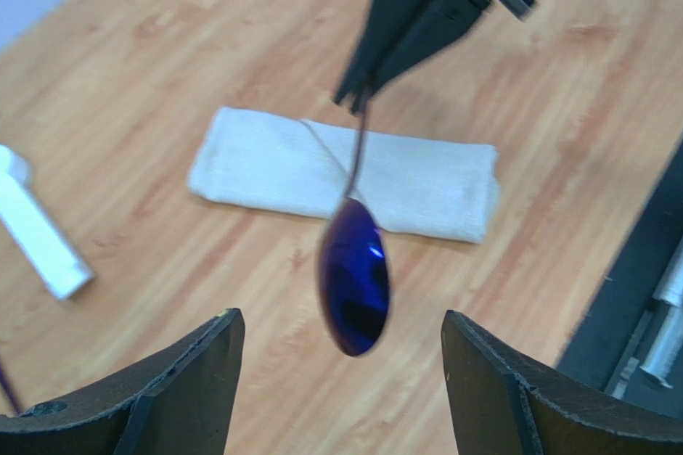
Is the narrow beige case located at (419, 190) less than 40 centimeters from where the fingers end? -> Yes.
